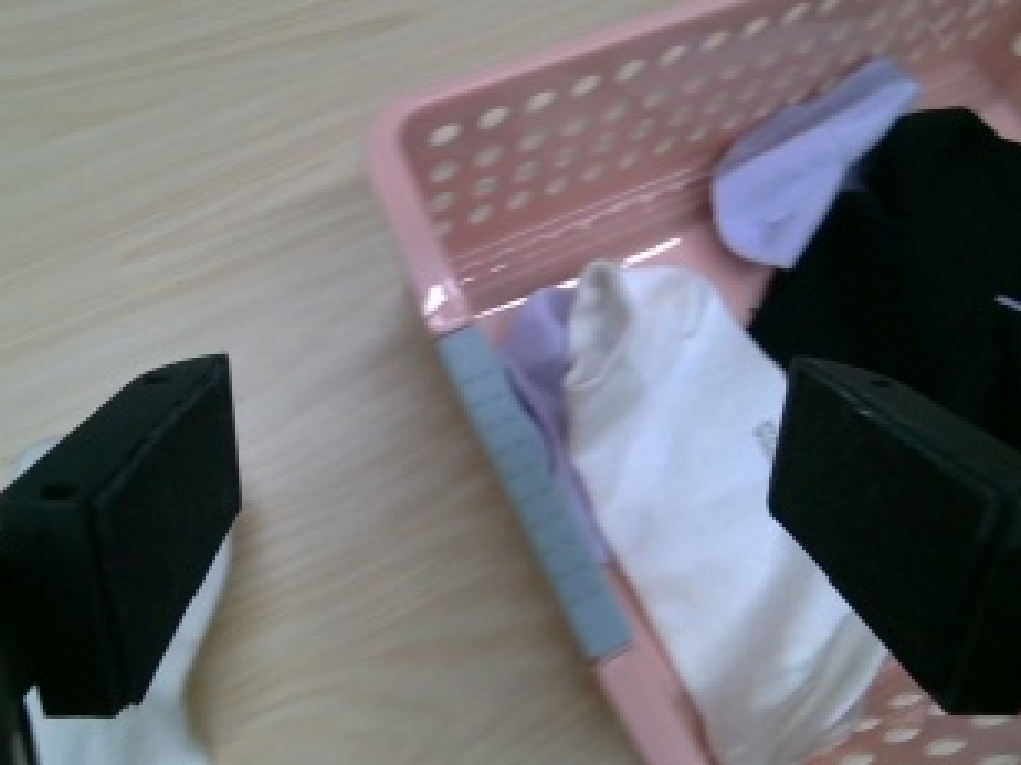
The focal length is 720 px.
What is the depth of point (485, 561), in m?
0.236
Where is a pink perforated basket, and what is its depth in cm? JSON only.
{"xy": [545, 160], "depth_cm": 23.6}
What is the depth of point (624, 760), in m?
0.221
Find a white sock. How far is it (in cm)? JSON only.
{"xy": [674, 385], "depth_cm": 24.0}
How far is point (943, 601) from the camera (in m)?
0.075
